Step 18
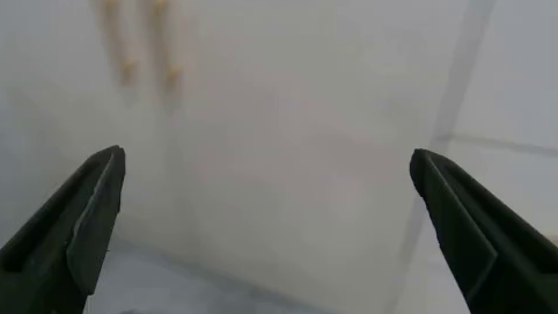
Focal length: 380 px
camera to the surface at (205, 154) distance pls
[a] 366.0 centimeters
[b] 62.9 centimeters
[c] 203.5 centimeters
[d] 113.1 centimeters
b
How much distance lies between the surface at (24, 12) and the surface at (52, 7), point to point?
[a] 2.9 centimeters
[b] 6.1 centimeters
b
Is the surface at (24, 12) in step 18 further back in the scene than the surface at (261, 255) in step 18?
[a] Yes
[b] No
b
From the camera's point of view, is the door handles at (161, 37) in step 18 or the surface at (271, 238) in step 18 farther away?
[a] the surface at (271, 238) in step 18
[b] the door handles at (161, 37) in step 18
a
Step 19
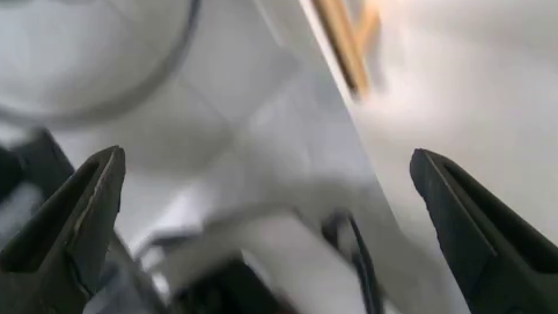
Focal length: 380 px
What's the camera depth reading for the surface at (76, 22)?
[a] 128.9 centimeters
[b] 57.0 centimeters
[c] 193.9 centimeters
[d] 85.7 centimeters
b
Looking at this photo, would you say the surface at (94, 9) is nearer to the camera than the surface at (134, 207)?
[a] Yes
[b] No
a
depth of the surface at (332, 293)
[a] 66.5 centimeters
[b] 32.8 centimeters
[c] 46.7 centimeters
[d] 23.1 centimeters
c
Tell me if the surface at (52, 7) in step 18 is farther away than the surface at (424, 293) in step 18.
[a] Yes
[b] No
b
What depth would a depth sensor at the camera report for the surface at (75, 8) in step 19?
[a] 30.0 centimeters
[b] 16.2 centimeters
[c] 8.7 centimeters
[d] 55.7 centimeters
d
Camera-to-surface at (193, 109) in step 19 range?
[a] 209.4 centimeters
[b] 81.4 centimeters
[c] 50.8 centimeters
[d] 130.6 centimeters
b
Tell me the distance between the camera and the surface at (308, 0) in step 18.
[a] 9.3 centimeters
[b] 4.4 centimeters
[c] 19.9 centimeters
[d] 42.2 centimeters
d
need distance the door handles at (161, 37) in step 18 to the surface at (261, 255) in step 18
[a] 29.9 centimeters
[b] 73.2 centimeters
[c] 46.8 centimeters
c
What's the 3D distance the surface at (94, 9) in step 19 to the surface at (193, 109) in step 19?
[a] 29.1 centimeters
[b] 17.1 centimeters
a
